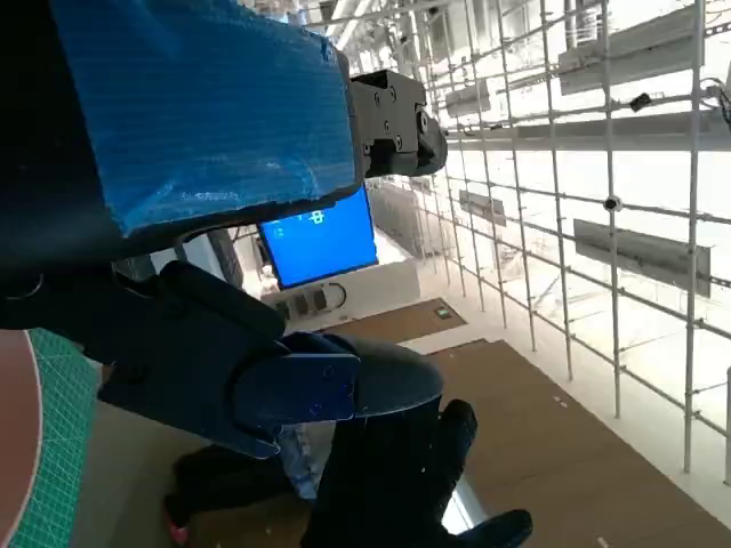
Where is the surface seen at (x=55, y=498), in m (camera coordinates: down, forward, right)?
(0.208, 0.417, -0.290)

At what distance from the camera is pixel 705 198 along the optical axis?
242.0cm

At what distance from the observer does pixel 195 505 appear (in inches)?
87.21

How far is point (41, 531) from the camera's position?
38.8 centimetres

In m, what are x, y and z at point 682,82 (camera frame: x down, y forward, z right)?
(-1.040, 2.372, 1.704)

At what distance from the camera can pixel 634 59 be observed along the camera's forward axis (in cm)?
256.7

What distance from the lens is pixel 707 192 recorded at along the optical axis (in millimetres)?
2398

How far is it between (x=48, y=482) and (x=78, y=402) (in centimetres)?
10.3

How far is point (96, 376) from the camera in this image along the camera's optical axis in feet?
1.827

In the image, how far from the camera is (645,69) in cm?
250.4

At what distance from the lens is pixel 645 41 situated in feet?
8.072

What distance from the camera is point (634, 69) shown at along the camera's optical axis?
2.580m

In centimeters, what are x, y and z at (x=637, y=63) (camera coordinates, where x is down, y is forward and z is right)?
(-122.8, 254.6, 157.3)
